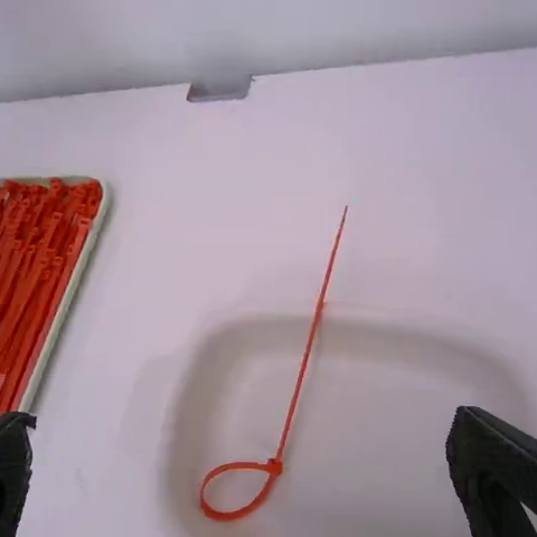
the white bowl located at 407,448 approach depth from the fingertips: 4.1 inches
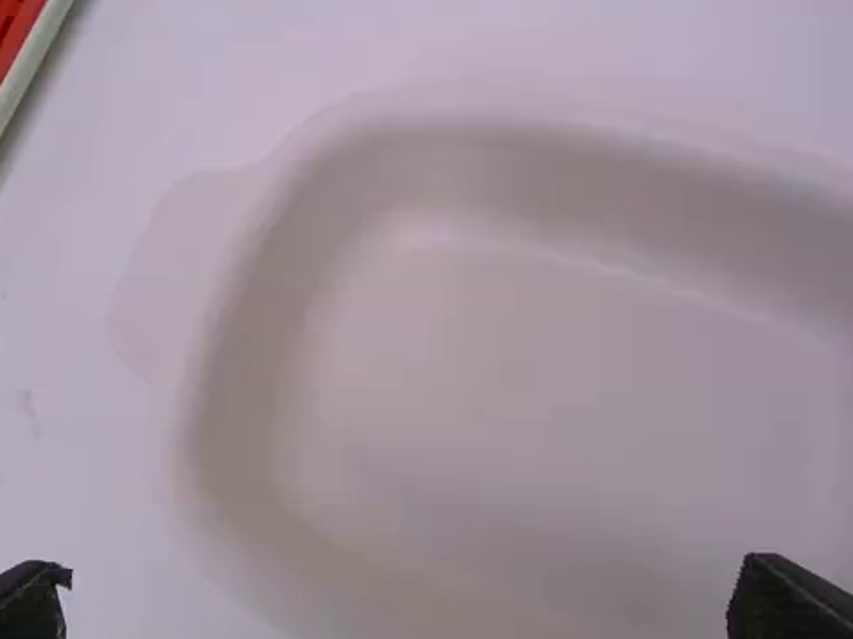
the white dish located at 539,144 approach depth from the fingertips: 4.9 inches
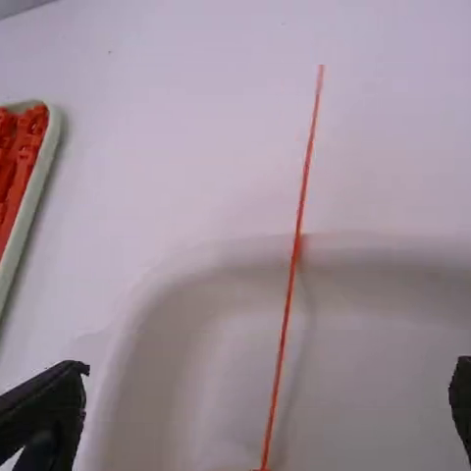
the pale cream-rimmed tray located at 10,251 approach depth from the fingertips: 5.6 inches
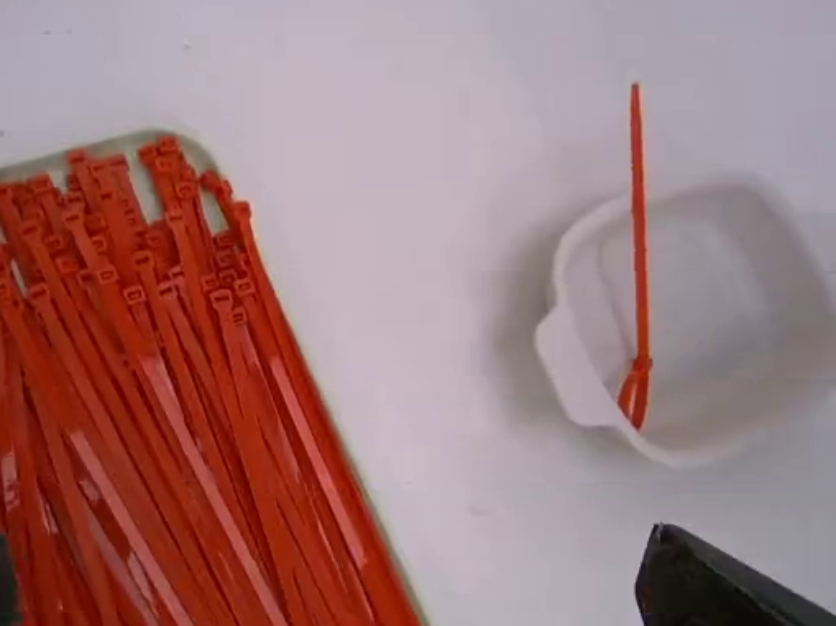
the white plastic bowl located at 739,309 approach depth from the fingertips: 11.8 inches
